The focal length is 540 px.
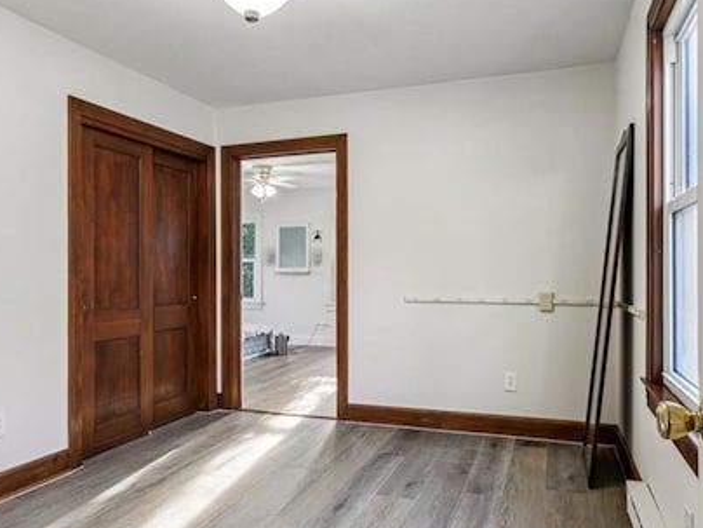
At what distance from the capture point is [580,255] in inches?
138

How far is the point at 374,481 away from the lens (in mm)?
2823

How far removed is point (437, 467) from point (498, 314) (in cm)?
115

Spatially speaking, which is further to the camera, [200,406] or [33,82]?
[200,406]

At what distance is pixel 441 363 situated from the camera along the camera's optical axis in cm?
378

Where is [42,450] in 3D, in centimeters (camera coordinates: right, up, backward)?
(-165, -100, -291)

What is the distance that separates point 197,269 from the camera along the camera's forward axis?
4334 millimetres

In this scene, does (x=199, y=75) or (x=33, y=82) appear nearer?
(x=33, y=82)

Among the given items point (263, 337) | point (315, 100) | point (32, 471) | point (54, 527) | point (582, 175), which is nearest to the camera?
point (54, 527)

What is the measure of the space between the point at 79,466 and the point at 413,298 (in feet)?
7.61

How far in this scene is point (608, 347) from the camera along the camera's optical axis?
313 cm

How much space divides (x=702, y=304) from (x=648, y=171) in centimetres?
174

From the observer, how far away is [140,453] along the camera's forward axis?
3.31 meters

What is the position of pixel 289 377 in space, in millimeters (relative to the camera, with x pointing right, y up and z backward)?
(-638, -1179, -5609)

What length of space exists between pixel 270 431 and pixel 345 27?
2616mm

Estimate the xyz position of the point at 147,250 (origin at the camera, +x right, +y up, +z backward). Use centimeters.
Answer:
(-141, 9, -377)

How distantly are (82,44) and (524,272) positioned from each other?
3.05 meters

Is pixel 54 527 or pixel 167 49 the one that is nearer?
pixel 54 527

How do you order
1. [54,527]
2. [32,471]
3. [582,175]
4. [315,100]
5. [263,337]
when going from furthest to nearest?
1. [263,337]
2. [315,100]
3. [582,175]
4. [32,471]
5. [54,527]

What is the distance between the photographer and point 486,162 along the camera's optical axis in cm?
371

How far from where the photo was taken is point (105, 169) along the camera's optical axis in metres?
3.45

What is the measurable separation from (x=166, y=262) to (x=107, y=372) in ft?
2.96

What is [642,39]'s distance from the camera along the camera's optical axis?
8.03ft
